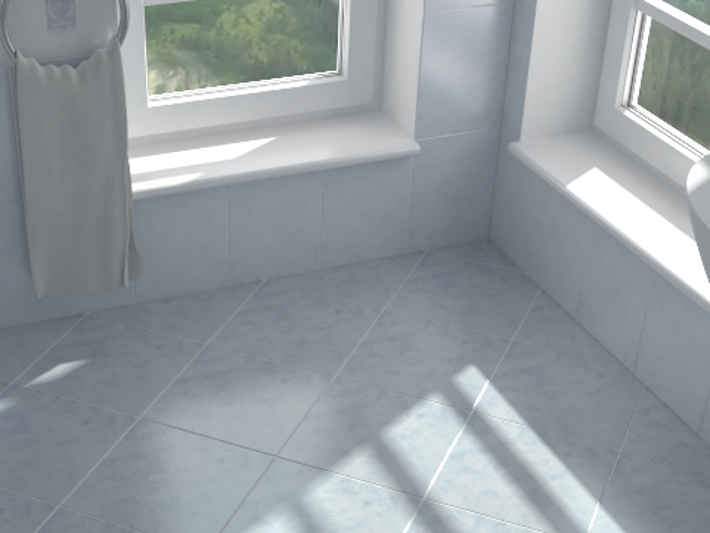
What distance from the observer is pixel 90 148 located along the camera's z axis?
117 inches

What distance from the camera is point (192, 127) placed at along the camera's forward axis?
3.34 metres

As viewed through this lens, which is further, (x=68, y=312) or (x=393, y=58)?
(x=393, y=58)

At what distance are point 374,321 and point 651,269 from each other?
0.69 metres

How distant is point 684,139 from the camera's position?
124 inches

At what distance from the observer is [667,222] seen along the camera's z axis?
306 cm

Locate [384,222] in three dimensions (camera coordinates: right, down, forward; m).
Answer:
(0.08, -0.12, 3.49)

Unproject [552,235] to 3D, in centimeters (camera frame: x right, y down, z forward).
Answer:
(50, -8, 335)

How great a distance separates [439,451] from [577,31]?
117 centimetres

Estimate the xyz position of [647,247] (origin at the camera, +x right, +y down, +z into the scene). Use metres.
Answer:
(0.64, -0.04, 2.95)

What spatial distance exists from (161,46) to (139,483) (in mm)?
1128

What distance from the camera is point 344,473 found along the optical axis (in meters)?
2.74

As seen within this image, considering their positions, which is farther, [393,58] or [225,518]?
[393,58]

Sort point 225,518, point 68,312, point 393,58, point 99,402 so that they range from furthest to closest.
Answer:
point 393,58
point 68,312
point 99,402
point 225,518

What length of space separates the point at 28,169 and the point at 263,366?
2.31 ft

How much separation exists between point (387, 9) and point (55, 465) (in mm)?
1474

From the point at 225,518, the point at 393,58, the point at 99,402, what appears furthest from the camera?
the point at 393,58

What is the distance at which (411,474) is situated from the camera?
108 inches

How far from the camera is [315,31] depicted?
3.38m

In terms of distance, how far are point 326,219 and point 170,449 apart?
0.88 meters

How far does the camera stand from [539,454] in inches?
111

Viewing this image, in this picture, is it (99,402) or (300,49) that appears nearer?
(99,402)

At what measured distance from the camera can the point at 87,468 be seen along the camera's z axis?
2711 mm
